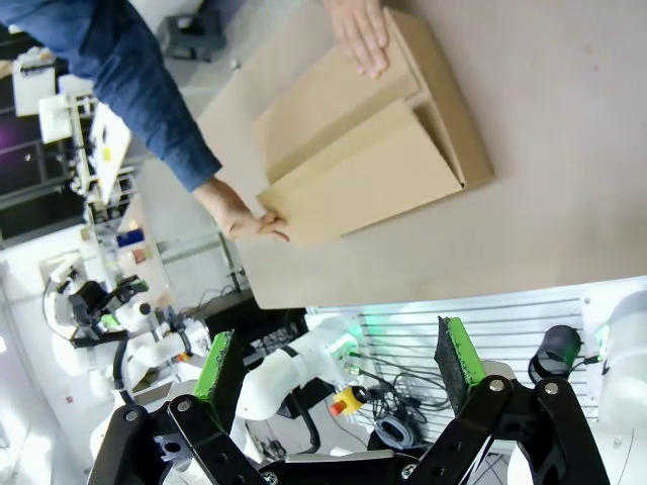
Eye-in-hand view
Prompt: how far is it point <377, 19> to point <294, 80>
(in inches) Just the number.
Response: 12.5

Prompt: Could you tell me how far apart point <492, 373> and point <573, 148> really are in inches? Just the number.
Response: 15.8

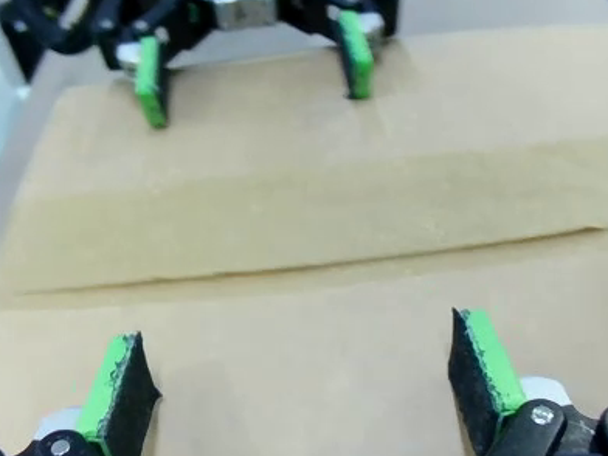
Prompt: how far is it point <185, 261> to point <348, 442>
(in inches) Just the number.
Response: 3.3

Prompt: Could you tell me how far apart point <207, 141> and point <525, 92> really are in inches? Just the number.
Response: 5.6

